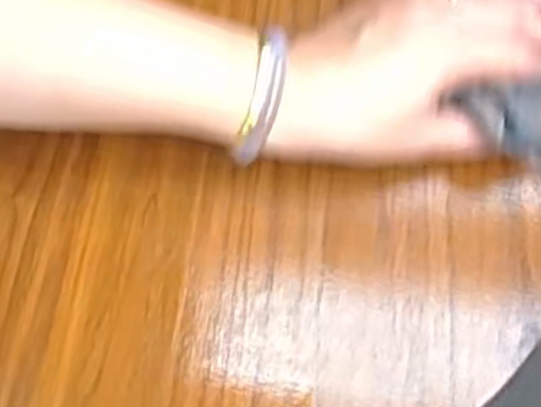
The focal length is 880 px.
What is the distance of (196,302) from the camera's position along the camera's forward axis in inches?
18.38

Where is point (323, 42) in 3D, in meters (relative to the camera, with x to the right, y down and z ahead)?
(0.027, -0.083, 0.450)

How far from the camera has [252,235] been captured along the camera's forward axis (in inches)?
18.76

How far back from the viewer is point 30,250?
0.468 meters

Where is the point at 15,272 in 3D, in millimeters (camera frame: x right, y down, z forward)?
(-137, 37, 465)

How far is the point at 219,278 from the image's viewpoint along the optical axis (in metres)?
0.470

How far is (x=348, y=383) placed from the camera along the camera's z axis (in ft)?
1.500

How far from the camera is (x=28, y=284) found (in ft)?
1.517

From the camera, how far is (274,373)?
1.507ft

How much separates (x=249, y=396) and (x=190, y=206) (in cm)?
10.4

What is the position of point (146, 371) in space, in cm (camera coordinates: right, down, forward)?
(-6.5, 8.7, 45.7)

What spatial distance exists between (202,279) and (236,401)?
6.5 cm

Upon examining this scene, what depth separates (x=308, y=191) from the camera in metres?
0.486

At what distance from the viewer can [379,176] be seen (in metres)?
0.489

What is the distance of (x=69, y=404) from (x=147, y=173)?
5.07 inches

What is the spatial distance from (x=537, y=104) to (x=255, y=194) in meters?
0.154

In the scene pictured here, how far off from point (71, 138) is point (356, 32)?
17.0 centimetres
